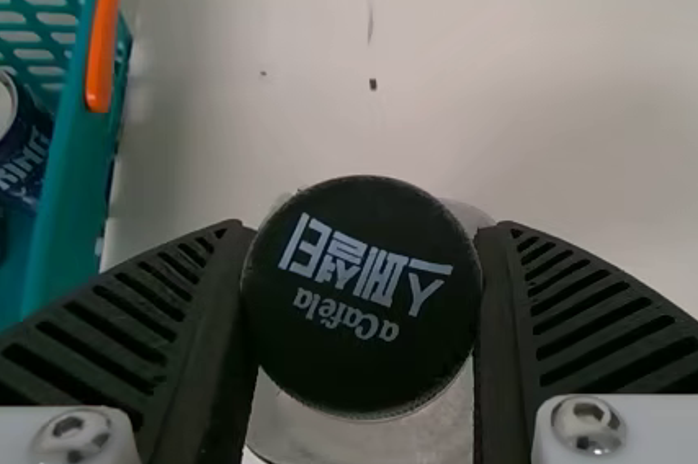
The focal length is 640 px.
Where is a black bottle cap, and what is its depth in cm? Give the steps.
Position in the image: (362, 273)
Edges: (242, 295), (479, 295)
Span in the image = 479 - 242 = 237 px
True span ≈ 3.8 cm
Depth = focal length * true span / span in the image = 640 * 3.8 / 237 = 10.3 cm
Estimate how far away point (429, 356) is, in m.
0.100
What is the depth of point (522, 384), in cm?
8.2
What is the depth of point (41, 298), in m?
0.232
